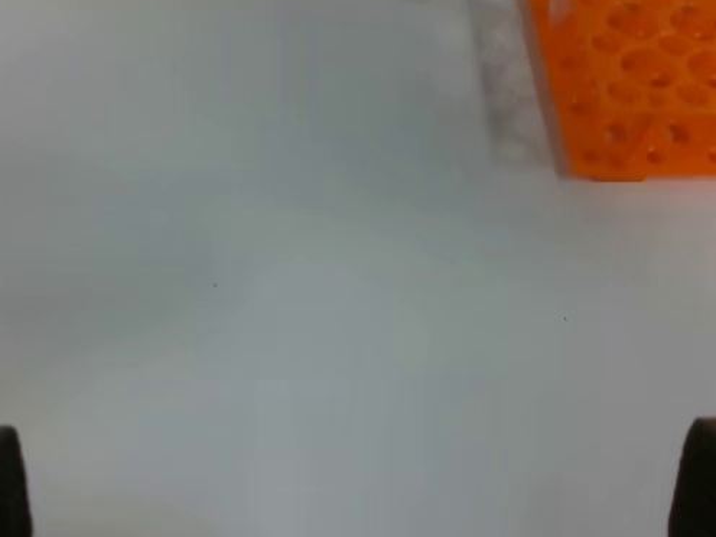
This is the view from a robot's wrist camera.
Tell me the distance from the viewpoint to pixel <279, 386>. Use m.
About 0.351 m.
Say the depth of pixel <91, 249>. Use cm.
About 38.1 cm.
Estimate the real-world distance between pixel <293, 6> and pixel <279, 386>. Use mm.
About 244 mm.
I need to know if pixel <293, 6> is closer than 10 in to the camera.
No.
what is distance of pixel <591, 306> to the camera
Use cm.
About 39.1 cm.
